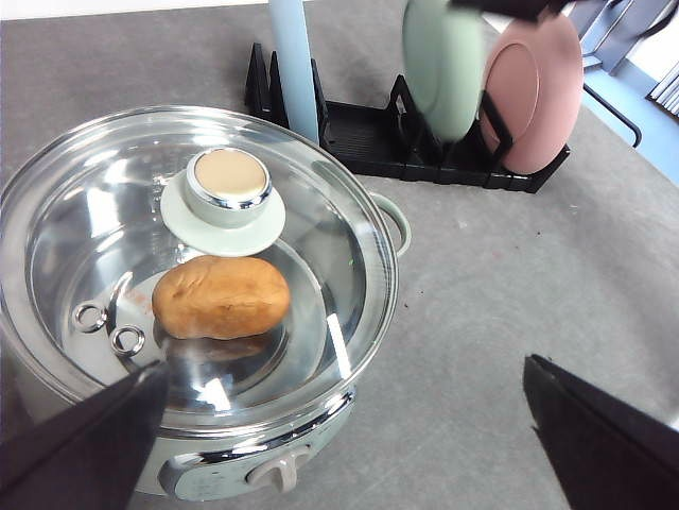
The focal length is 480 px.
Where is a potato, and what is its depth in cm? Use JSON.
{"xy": [210, 296], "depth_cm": 32.7}
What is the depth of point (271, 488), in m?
0.358
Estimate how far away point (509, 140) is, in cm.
61.6
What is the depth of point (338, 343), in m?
0.315
